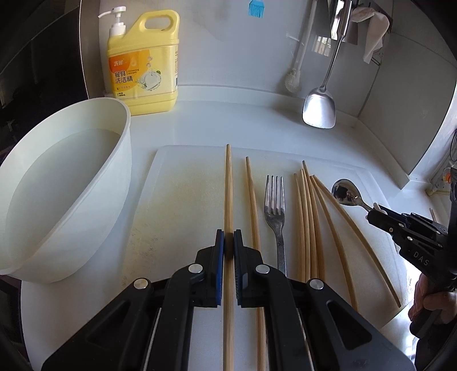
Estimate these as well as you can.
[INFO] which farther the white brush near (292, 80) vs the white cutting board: The white brush.
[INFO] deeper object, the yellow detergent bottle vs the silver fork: The yellow detergent bottle.
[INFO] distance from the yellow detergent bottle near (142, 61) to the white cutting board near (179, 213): 275 mm.
